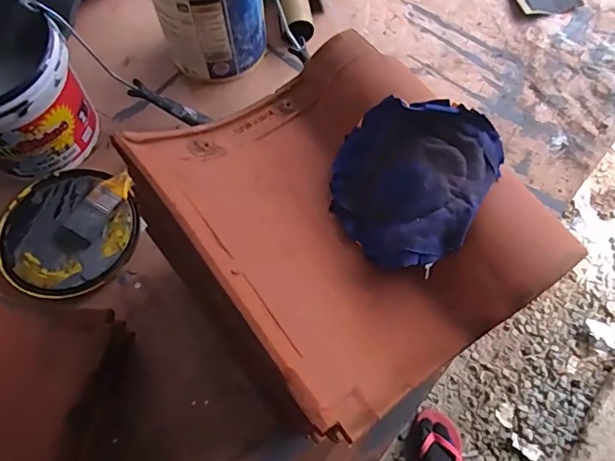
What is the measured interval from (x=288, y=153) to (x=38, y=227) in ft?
1.356

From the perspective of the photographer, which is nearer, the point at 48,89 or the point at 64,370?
the point at 64,370

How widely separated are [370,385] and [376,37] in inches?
25.61

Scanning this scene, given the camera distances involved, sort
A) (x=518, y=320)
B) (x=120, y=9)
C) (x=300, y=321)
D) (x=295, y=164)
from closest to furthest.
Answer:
(x=300, y=321)
(x=295, y=164)
(x=120, y=9)
(x=518, y=320)

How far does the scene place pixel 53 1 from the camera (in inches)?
44.23

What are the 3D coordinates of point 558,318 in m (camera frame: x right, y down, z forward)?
(0.739, 0.261, 1.435)

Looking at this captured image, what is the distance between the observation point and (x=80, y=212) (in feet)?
2.260

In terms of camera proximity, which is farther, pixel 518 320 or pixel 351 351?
pixel 518 320

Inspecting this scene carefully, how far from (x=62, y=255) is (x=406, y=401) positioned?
0.501 meters

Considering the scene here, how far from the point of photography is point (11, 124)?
1.998 feet

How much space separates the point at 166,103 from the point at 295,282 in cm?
42.6

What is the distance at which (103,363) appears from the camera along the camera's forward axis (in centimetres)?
49.6

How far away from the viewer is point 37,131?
0.647 metres

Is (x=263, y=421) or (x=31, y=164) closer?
(x=263, y=421)

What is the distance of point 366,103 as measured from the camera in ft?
1.589

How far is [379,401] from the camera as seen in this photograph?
395 mm

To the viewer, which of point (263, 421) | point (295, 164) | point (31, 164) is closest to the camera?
point (295, 164)

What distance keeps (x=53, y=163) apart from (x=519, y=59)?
2.515 ft

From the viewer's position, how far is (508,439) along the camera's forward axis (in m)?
1.290

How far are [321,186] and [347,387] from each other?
0.195 meters

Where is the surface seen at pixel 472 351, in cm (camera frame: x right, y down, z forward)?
(47.6, 34.9, 140.7)

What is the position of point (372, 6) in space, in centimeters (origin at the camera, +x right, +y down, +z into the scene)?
(11.7, -40.1, 87.4)

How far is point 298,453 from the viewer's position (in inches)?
22.83
